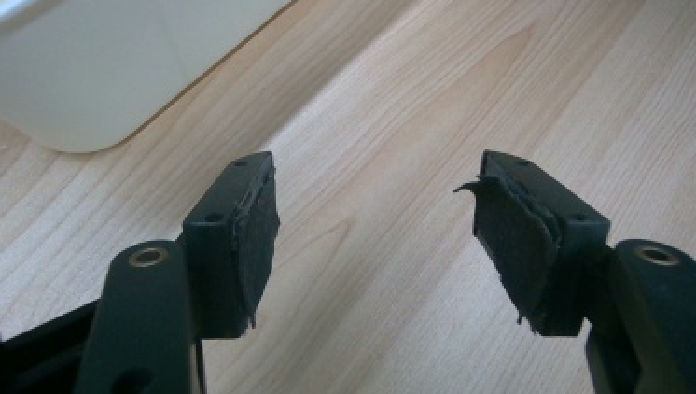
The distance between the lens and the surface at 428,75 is 19 cm.
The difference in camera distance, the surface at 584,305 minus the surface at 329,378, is -7 cm.
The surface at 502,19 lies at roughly 21 cm from the camera.
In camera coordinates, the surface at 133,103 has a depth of 15 cm.
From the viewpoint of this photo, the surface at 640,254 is 7 cm away.
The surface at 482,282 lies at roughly 16 cm from the camera.
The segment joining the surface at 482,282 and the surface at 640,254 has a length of 10 cm.
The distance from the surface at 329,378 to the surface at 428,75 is 14 cm.
